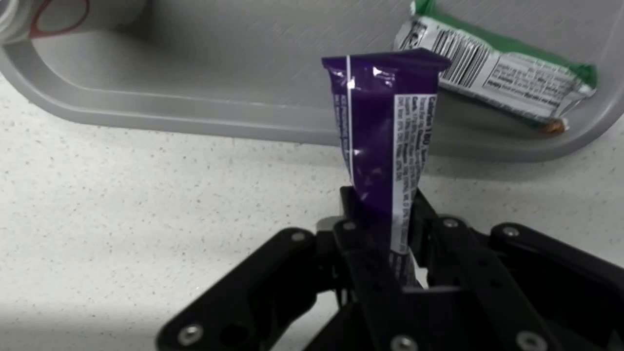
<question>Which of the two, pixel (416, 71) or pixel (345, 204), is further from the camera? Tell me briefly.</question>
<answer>It would be pixel (345, 204).</answer>
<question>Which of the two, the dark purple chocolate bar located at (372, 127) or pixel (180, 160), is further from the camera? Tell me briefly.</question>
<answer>It would be pixel (180, 160).</answer>
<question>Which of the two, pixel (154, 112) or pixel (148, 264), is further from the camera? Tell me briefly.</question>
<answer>It would be pixel (148, 264).</answer>
